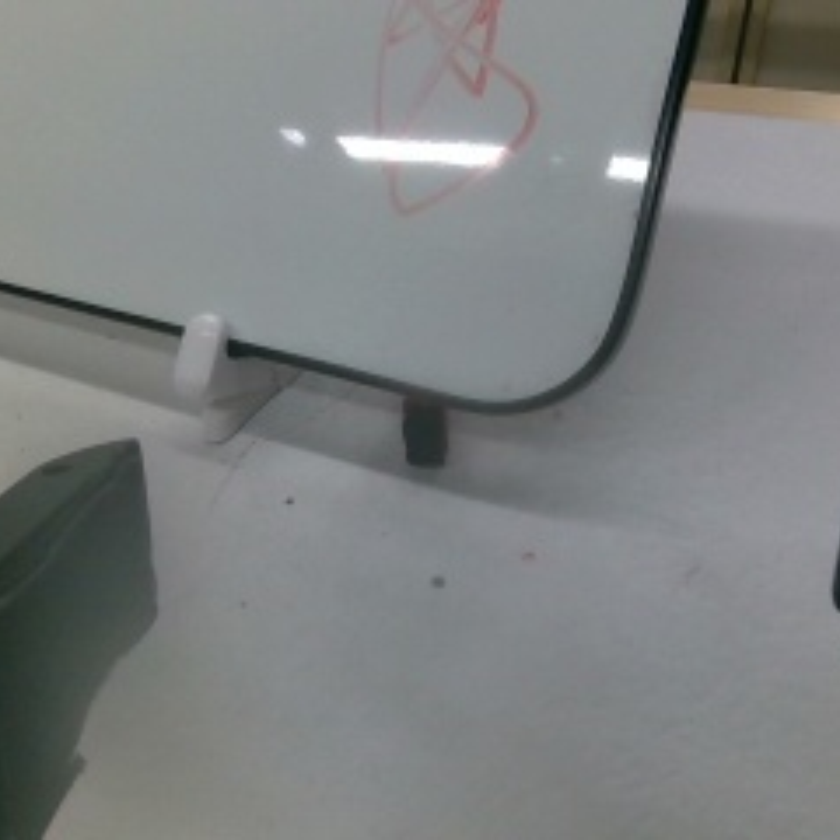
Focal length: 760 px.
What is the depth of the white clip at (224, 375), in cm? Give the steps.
Real size ≈ 3.0 cm
Edges: (185, 334), (257, 411)
Size in pixels = sqrt((257 - 185)^2 + (411 - 334)^2) = 105 px
Distance = focal length * real size / size in pixels = 760 * 3.0 / 105 = 21.7 cm
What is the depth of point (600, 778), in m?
0.138
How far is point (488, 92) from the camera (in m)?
0.176
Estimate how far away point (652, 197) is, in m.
0.162
